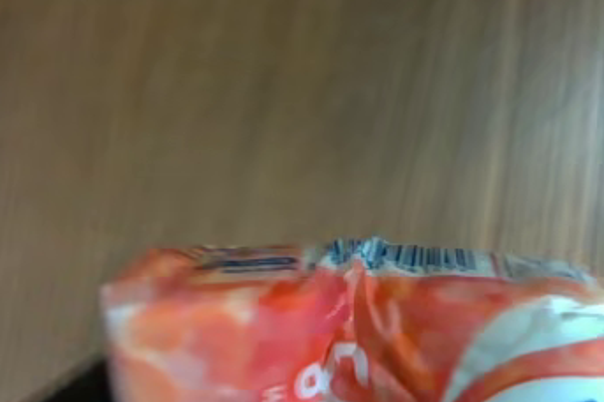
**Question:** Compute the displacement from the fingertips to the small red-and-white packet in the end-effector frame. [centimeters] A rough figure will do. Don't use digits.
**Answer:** Left: zero centimetres, up: two centimetres and back: two centimetres

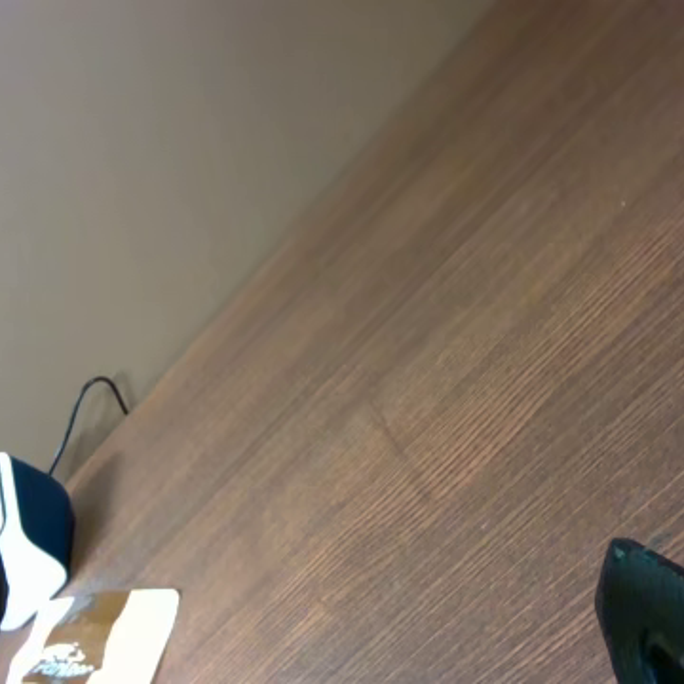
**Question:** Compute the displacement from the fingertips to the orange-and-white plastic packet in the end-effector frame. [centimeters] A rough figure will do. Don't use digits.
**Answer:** Left: fourteen centimetres, down: twenty-nine centimetres and forward: twenty-two centimetres

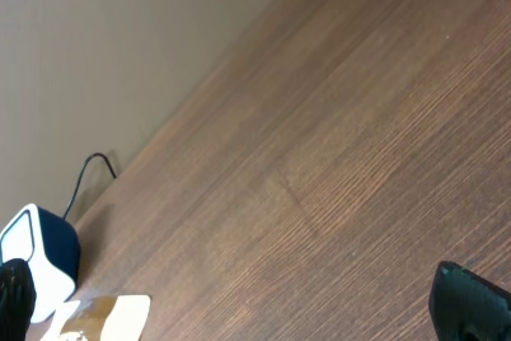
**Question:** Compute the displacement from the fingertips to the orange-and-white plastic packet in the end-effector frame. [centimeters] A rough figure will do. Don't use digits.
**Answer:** Left: fourteen centimetres, down: twenty-nine centimetres and forward: twenty-two centimetres

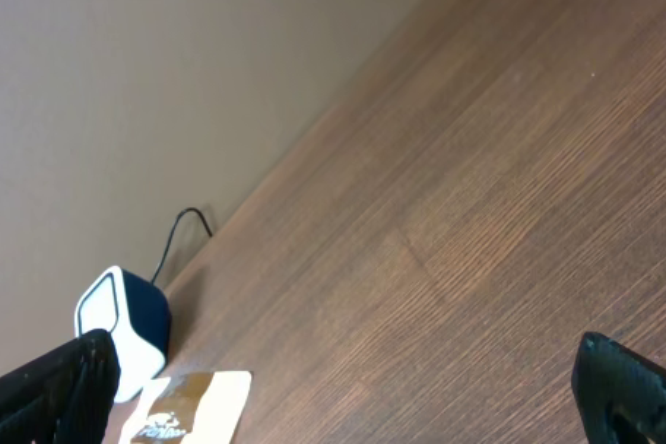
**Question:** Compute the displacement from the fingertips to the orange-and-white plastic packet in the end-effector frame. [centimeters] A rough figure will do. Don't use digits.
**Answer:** Left: fourteen centimetres, down: twenty-nine centimetres and forward: twenty-two centimetres

